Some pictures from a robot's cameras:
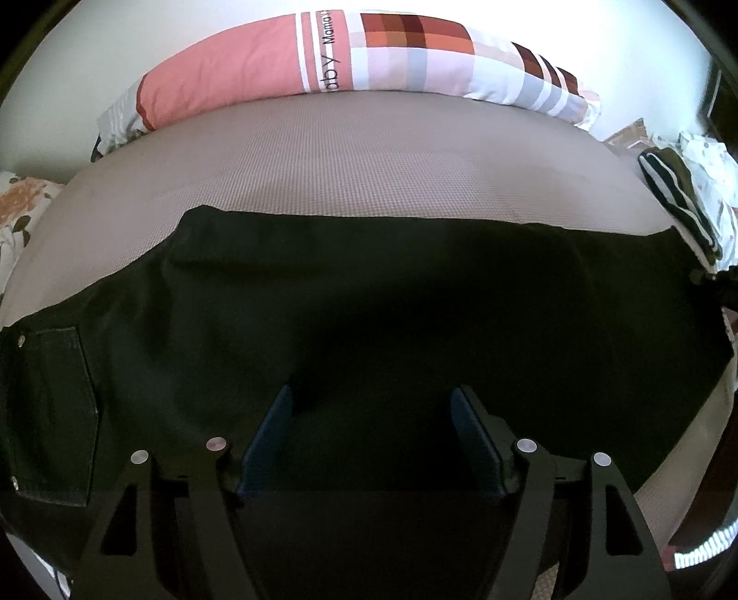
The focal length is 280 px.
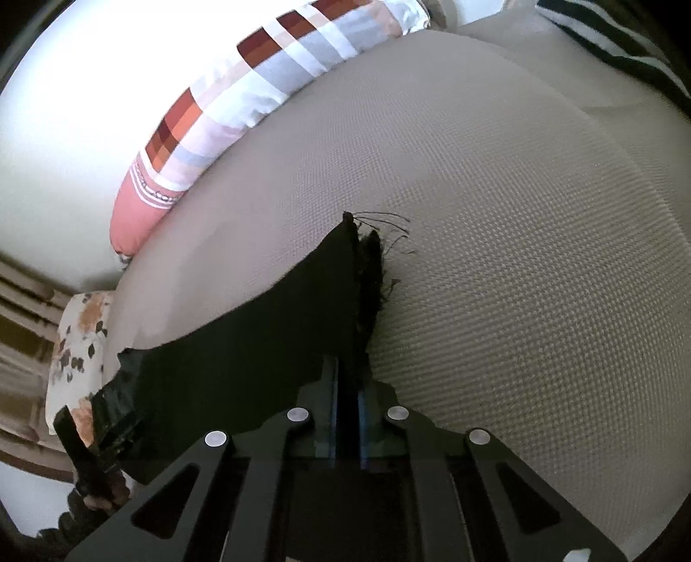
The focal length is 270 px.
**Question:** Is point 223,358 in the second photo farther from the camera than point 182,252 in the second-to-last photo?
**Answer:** yes

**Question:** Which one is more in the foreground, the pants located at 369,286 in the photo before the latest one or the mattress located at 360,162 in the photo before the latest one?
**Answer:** the pants

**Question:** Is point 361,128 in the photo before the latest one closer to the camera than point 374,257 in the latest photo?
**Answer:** no

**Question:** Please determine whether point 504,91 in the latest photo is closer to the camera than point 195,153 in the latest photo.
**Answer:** yes

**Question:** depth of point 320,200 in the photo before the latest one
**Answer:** about 0.197 m

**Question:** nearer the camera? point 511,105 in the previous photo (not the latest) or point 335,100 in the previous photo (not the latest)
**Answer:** point 335,100 in the previous photo (not the latest)

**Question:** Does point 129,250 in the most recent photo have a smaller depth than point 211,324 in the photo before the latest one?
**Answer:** no

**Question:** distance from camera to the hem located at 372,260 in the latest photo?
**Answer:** about 0.156 m

